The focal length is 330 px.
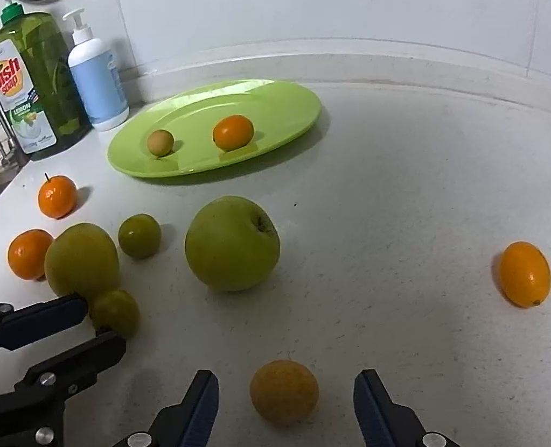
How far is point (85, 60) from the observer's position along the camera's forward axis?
1.119 feet

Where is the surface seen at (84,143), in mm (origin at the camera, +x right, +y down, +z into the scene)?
(-263, -123, 402)

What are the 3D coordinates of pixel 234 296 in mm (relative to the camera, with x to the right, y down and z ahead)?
(-23, 40, 180)

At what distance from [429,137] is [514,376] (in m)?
0.240

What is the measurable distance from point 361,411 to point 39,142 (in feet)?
1.647

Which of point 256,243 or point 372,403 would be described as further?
point 256,243

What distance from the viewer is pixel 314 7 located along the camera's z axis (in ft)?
1.224

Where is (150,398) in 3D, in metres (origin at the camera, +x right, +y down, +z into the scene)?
(-0.063, 0.083, 0.138)

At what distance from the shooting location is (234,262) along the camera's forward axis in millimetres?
154

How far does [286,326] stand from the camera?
0.531 feet

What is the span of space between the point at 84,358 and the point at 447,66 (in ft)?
1.660

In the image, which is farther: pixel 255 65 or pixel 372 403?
pixel 255 65

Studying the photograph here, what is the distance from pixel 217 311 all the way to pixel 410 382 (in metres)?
0.106

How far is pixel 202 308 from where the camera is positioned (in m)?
0.176

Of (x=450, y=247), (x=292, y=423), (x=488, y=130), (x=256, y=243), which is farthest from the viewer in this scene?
(x=488, y=130)

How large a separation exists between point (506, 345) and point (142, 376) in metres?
0.193

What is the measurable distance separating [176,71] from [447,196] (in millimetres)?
396

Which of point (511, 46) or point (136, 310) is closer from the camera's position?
point (136, 310)

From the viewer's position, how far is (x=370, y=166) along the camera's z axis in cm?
26.2

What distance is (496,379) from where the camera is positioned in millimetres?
123

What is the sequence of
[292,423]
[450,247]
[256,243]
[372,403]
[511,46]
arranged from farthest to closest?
[511,46] > [450,247] > [256,243] > [292,423] > [372,403]

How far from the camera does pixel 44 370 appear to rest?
0.101 meters

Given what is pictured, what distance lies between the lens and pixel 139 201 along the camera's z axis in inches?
10.41
